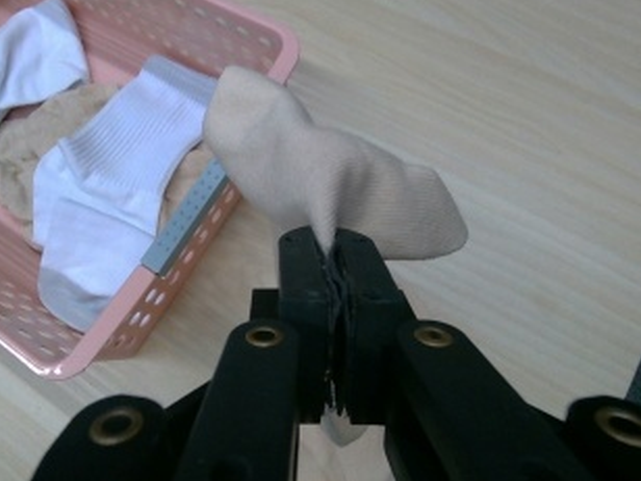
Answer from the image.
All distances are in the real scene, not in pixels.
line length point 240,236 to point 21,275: 149 millimeters
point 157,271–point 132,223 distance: 96 millimeters
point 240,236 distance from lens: 294 millimeters
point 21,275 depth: 286 millimeters
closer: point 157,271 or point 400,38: Point 157,271
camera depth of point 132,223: 284 millimeters
